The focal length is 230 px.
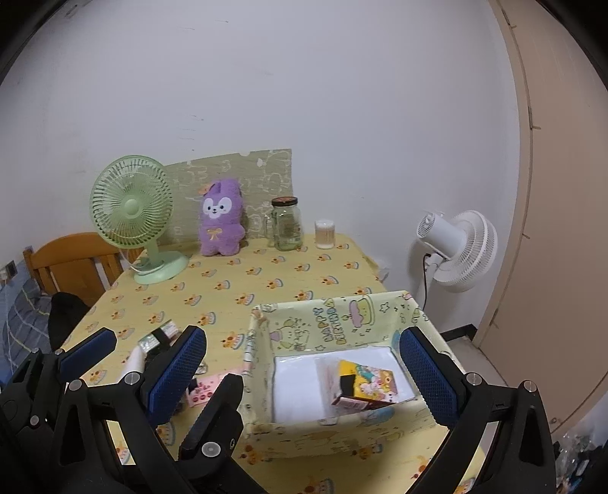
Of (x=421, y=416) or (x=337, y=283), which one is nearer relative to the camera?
(x=421, y=416)

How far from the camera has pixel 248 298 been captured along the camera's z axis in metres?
0.463

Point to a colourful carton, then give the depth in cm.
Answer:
[365, 384], 22.1 cm

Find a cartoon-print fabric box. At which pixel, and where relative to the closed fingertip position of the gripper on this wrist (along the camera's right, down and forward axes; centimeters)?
(262, 372), offset (-4.3, 8.1, 9.7)

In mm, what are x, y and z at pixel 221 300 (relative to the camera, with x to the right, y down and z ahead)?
(-166, 78, 459)

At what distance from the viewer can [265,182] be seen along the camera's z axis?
696 mm

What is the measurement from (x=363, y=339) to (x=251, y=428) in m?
0.204

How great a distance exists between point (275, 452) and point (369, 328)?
195mm

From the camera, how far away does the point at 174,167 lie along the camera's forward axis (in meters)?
0.630

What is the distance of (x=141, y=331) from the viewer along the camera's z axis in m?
0.363

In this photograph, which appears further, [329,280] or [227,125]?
[227,125]

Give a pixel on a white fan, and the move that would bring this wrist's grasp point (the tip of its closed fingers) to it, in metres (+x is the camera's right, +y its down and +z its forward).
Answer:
(456, 247), offset (0.490, -0.082, 0.503)

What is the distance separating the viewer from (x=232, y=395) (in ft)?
0.303

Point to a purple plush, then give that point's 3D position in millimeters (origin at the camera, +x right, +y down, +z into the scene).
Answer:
(220,219), at (-228, -120, 623)

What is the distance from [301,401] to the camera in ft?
0.808

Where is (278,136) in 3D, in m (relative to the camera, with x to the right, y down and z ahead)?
(-0.072, -0.378, 0.636)

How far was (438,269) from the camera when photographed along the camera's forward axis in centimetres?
70.3

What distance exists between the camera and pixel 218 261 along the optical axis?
62.4 cm

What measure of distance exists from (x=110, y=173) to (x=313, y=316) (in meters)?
0.508

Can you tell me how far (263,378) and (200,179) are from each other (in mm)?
647

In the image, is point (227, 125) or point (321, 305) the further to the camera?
point (227, 125)
